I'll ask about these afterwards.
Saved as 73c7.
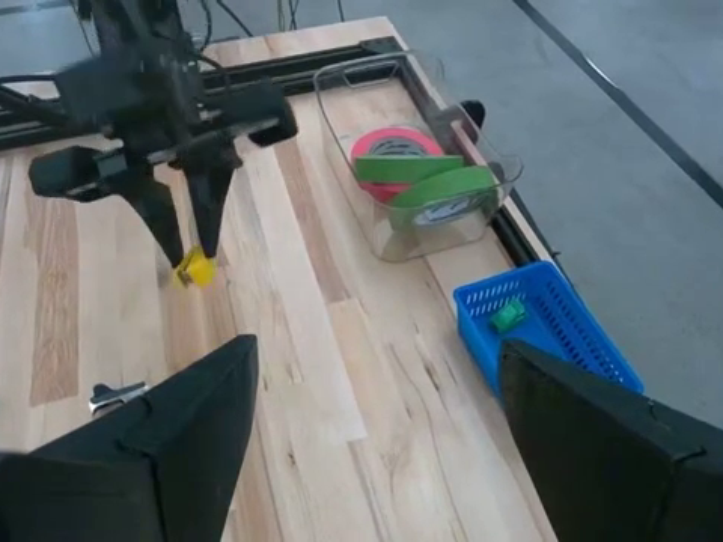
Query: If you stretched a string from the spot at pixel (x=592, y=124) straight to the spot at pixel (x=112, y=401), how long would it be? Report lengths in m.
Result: 2.18 m
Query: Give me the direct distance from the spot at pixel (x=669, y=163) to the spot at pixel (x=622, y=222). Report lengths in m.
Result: 0.42 m
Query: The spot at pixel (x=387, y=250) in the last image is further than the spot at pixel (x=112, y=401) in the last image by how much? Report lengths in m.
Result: 0.12 m
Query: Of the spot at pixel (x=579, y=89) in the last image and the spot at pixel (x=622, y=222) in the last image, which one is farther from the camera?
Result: the spot at pixel (x=579, y=89) in the last image
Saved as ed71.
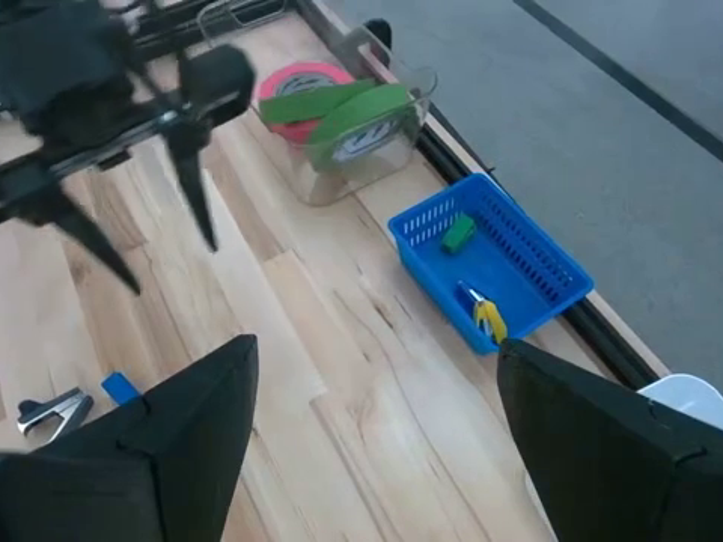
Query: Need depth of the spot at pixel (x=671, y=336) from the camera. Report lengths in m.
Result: 1.40 m
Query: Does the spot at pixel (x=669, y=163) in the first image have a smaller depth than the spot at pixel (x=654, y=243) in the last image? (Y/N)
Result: N
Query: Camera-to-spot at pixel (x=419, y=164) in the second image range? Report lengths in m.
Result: 0.56 m
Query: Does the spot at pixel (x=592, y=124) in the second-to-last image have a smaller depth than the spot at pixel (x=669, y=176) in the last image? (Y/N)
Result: N
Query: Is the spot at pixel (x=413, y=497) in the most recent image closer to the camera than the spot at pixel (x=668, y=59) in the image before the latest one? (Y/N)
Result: Y
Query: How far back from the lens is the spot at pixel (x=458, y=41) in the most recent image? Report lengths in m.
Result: 2.05 m
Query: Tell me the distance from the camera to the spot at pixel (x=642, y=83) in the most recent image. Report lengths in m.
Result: 1.93 m
